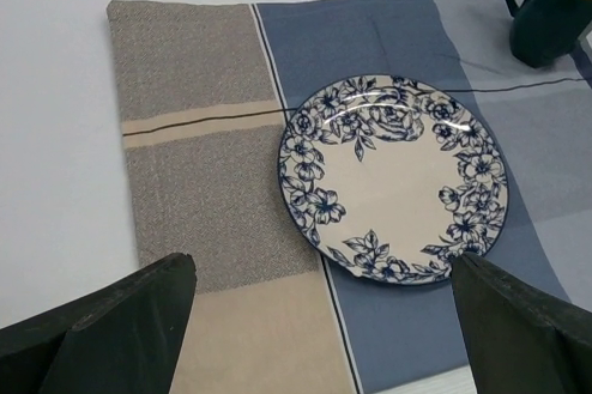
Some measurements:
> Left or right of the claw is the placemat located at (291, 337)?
Left.
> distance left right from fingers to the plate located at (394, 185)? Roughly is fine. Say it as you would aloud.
Right by six centimetres.
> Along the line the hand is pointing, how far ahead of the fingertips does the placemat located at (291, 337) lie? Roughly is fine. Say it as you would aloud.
Seven centimetres.
